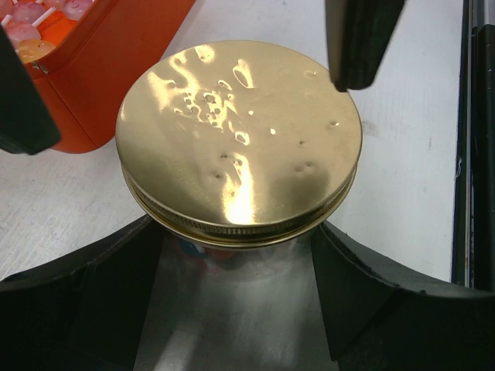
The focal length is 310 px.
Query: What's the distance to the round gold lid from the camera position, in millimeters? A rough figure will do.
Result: 96
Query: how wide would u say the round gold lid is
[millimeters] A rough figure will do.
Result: 76
